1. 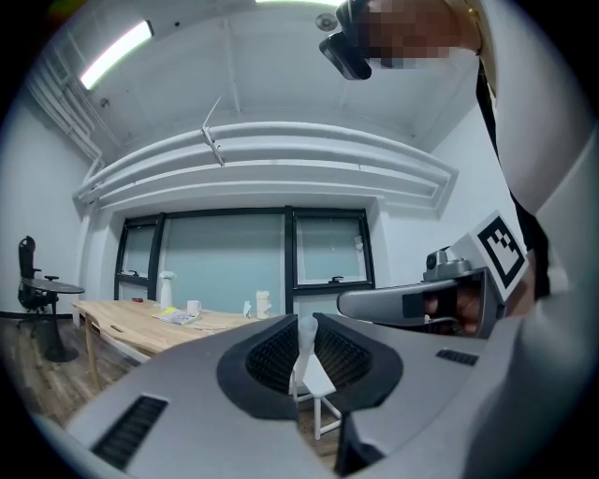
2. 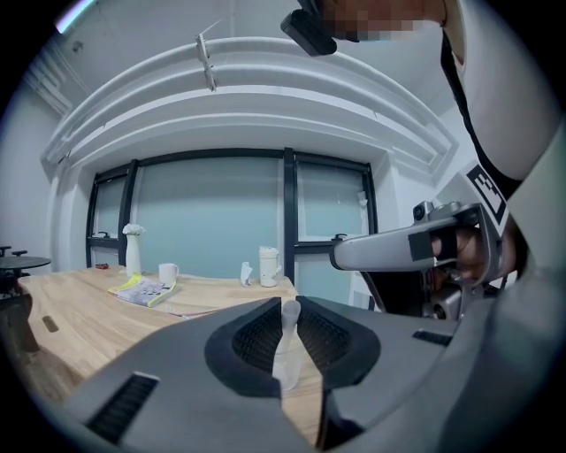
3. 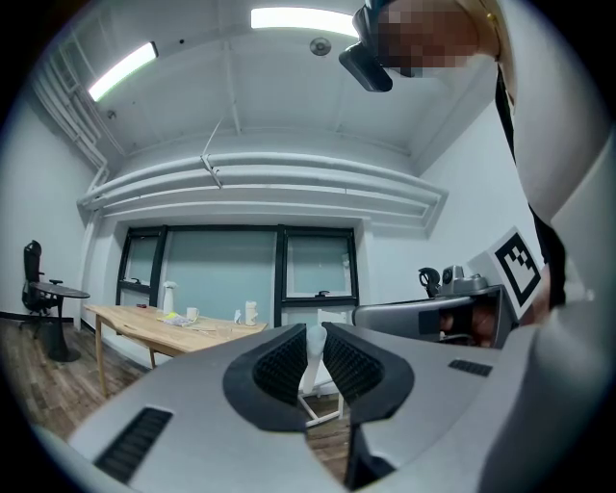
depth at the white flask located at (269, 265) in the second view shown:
57.3 cm.
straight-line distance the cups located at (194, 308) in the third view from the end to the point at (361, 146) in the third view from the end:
182.5 cm.
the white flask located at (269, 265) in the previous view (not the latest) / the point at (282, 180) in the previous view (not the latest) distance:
79.7 cm.
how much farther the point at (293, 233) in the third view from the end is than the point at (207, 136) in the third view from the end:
67.6 cm.
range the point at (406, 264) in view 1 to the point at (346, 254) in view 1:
62.5 cm.
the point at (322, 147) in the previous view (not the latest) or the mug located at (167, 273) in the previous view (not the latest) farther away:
The point at (322, 147) in the previous view (not the latest).
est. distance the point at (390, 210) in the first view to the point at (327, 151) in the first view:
90.2 cm.
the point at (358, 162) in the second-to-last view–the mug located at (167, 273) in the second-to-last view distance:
174.7 cm.
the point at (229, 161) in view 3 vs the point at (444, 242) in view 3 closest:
The point at (229, 161) in view 3.
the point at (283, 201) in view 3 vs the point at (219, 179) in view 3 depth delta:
36.0 cm.
